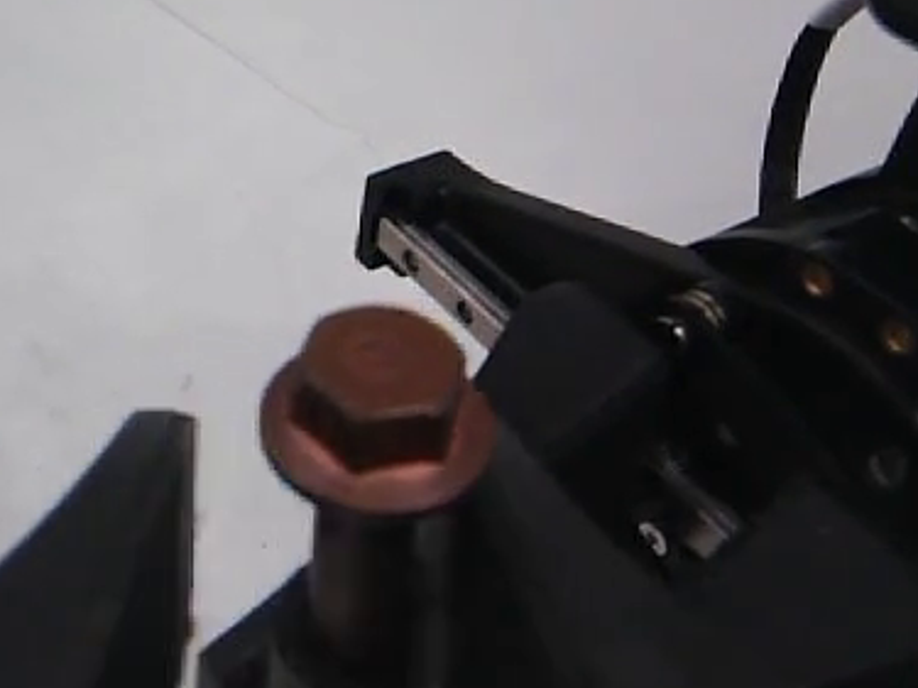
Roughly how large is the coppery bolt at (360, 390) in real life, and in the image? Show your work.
Actual size ~ 1.3 cm
Edges: (294, 390), (463, 390)
Size in pixels = 463 - 294 = 169 px
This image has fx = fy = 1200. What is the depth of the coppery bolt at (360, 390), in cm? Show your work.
Depth = focal length * actual size / size in pixels = 1200 * 1.3 / 169 = 9.2 cm
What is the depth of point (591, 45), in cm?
69.9
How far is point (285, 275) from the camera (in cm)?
62.9
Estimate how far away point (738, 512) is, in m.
0.162
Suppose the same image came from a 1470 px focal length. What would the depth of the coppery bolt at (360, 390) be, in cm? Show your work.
Depth = focal length * actual size / size in pixels = 1470 * 1.3 / 169 = 11.3 cm
